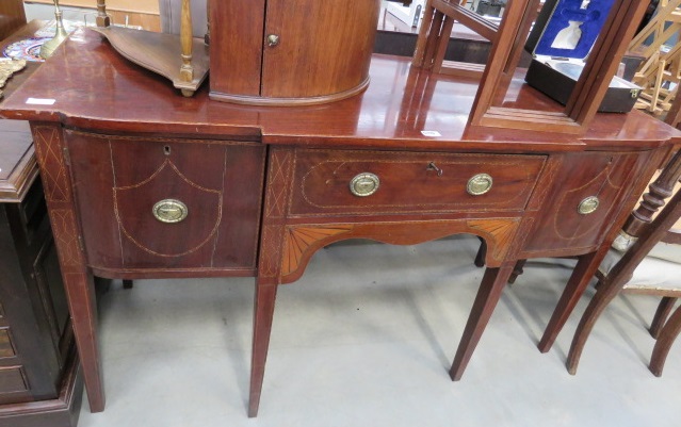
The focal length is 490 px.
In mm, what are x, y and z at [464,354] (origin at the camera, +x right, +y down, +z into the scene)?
(363, 413, 1440)

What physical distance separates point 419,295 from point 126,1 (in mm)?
1627

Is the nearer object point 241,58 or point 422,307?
point 241,58

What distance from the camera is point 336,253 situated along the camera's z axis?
1990mm

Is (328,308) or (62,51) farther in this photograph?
(328,308)

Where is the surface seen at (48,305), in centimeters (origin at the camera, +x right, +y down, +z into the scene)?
(-64, 20, 108)

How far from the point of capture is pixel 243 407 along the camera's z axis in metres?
1.34

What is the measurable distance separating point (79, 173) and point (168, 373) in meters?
0.75

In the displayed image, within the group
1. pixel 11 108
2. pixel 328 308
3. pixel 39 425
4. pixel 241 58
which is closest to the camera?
pixel 11 108

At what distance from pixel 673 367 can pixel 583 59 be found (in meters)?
1.13

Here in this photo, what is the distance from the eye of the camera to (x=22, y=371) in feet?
3.61

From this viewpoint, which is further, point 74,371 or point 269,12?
point 74,371

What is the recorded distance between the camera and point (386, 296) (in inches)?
71.1

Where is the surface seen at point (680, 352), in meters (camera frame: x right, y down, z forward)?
(1.22, 0.50, 1.76)

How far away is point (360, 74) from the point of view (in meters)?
1.07

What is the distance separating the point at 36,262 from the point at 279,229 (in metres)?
0.50

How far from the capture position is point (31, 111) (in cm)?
77

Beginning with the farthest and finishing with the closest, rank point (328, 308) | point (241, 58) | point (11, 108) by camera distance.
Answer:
point (328, 308) > point (241, 58) > point (11, 108)

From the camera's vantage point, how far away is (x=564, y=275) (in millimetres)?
2047

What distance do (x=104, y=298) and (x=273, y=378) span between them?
63 cm

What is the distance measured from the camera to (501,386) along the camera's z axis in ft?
5.00

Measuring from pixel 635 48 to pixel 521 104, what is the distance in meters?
2.67

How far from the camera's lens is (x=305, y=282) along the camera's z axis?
182 cm
